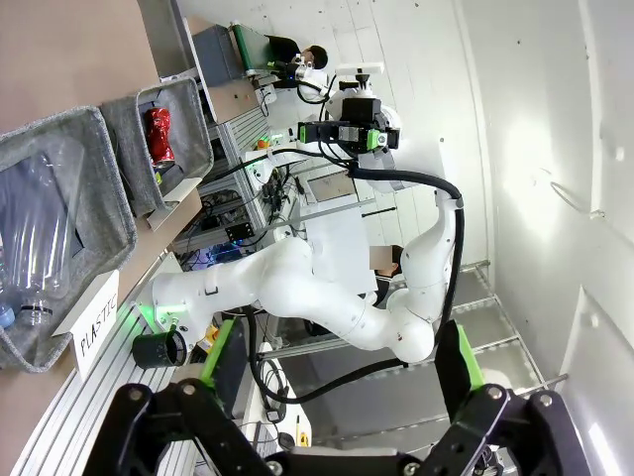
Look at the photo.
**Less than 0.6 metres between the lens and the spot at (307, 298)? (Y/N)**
N

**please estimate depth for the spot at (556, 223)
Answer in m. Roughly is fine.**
Approximately 2.4 metres

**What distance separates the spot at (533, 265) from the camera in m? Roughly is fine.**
Approximately 2.9 metres

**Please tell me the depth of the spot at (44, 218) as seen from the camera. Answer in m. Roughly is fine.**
Approximately 0.4 metres

